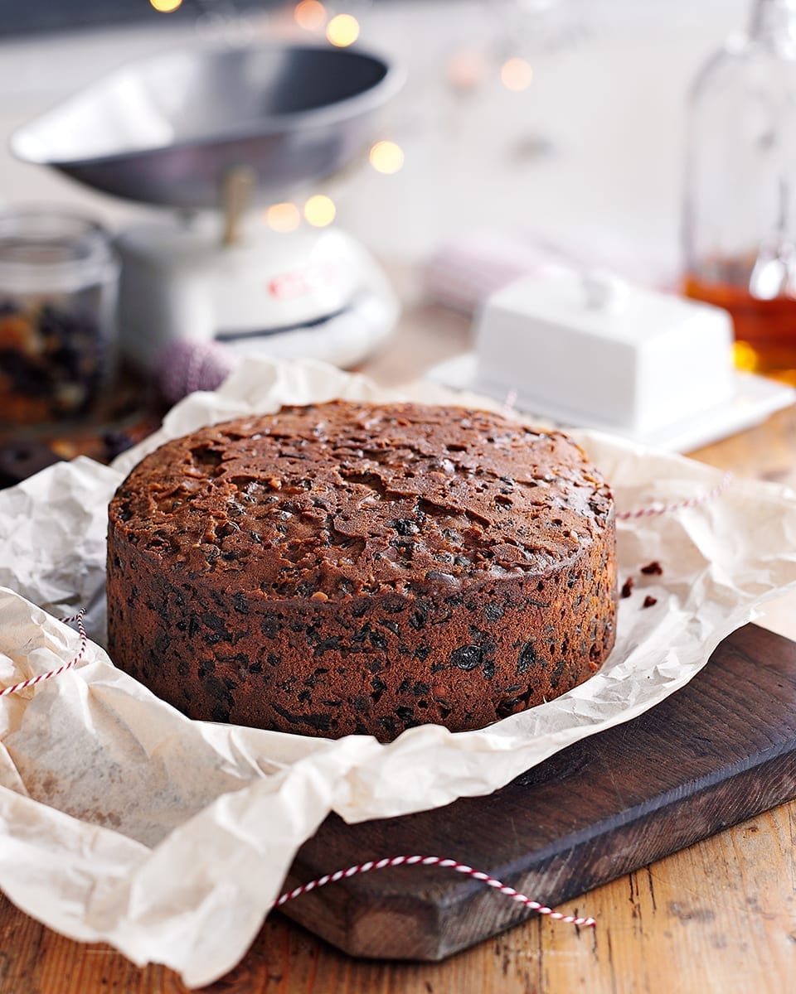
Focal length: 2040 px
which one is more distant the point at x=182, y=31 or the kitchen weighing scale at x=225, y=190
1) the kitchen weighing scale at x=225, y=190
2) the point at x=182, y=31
2
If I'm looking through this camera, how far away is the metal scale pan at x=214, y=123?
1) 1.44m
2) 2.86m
1
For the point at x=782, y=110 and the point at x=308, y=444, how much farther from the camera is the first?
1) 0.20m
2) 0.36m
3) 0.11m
2
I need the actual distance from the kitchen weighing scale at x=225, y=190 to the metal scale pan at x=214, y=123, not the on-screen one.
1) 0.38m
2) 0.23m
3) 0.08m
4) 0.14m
4
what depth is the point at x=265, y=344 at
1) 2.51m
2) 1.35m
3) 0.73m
2
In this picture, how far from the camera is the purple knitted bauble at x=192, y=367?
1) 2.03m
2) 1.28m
2
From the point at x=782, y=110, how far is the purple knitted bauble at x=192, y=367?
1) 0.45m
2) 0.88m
1
